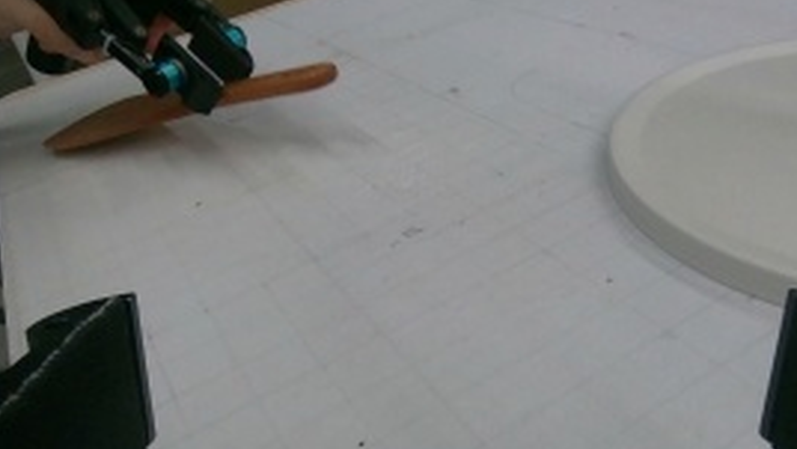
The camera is 15 centimeters above the table.
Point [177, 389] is 0 centimeters above the table.
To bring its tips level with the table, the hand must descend 7 centimeters.
